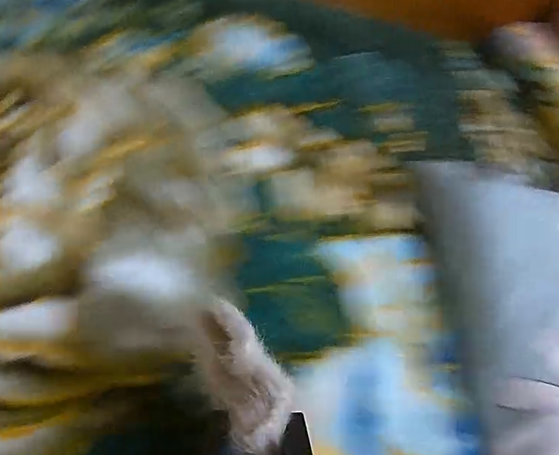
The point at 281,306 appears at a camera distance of 9.6 inches.
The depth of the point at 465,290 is 12.1 inches.
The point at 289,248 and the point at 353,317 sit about 2.3 inches from each other.
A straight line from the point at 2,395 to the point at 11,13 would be 8.8 inches long.
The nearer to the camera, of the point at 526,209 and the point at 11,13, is the point at 11,13.
